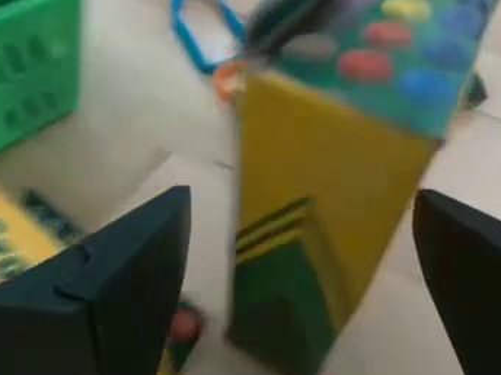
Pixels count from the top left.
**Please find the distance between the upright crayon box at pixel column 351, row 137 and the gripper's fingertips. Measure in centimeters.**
around 5 centimeters

